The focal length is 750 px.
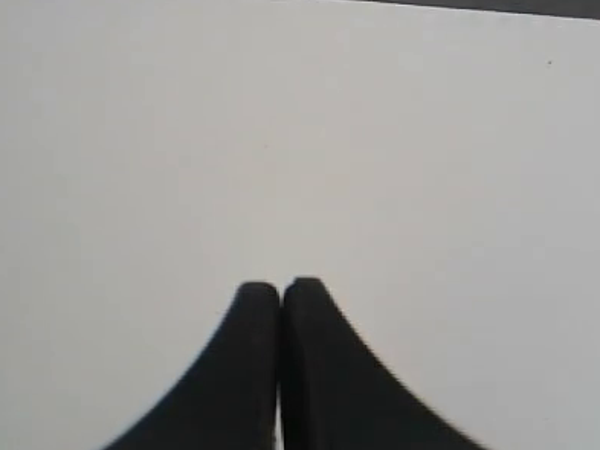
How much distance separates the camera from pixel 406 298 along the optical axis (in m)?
0.42

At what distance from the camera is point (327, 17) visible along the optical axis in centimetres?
57.4

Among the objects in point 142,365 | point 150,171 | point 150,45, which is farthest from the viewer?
point 150,45

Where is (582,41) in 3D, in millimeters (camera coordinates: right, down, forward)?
(207, -135, 554)

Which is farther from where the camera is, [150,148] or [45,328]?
[150,148]

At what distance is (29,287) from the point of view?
0.42 meters

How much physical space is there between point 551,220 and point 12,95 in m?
0.36

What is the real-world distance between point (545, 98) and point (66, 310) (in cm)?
34.1

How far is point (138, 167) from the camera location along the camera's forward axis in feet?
1.57

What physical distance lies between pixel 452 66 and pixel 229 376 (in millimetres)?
482

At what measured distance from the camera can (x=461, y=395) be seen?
0.39 meters

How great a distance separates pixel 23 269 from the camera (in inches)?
16.87

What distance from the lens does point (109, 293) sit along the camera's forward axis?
1.383ft

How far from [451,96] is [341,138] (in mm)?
86

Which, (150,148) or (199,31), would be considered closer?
(150,148)

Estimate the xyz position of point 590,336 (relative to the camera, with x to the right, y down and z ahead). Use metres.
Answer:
(0.152, 0.058, 0.409)

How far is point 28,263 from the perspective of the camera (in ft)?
1.42

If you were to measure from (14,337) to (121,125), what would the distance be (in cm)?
16.2

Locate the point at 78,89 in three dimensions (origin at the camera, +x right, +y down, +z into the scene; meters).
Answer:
(-0.156, -0.095, 0.519)

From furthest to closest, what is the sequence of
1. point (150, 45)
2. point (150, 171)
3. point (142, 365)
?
point (150, 45), point (150, 171), point (142, 365)

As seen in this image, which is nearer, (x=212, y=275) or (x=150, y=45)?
(x=212, y=275)

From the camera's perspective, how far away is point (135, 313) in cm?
41.4
